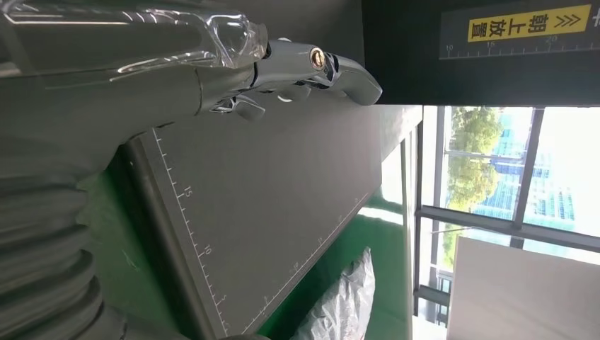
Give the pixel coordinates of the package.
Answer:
(347, 297)

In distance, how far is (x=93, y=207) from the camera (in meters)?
0.182

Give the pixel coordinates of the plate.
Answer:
(268,199)
